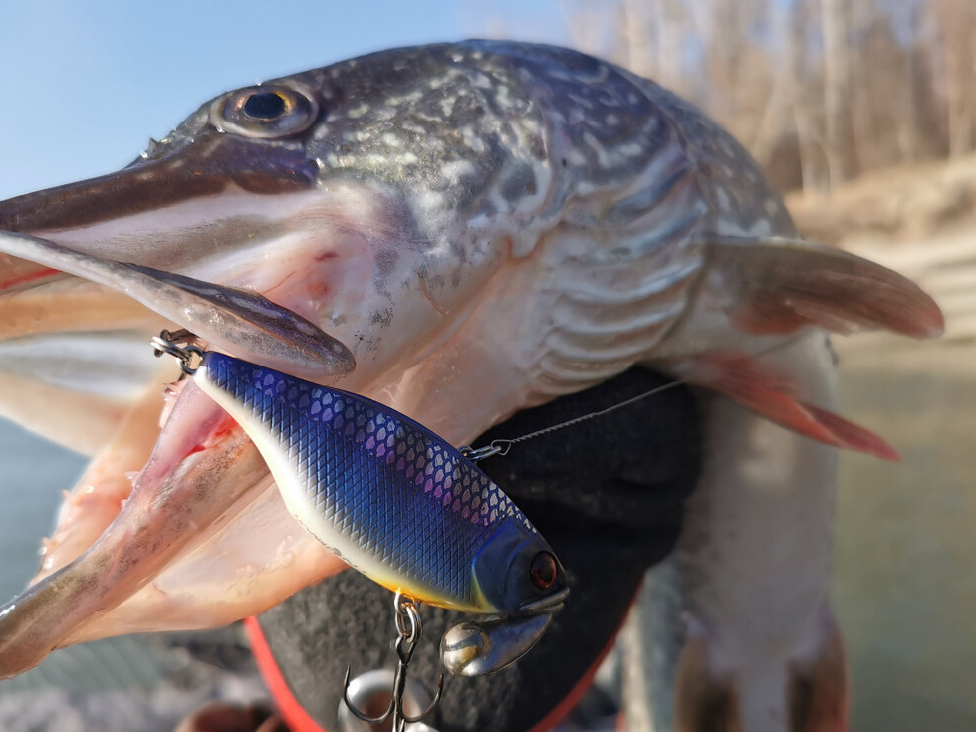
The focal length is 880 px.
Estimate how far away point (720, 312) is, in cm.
20.3
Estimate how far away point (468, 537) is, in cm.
12.7
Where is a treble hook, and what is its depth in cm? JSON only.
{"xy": [399, 674], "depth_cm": 14.6}
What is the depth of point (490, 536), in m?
0.129
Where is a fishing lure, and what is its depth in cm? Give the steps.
Pixel: (393, 515)
Opposite edges: (164, 332), (534, 644)
Span in the image = sqrt((534 - 164)**2 + (644 - 332)**2) = 484 px
Real span ~ 6.8 cm
Depth = focal length * real span / span in the image = 880 * 6.8 / 484 = 12.4 cm
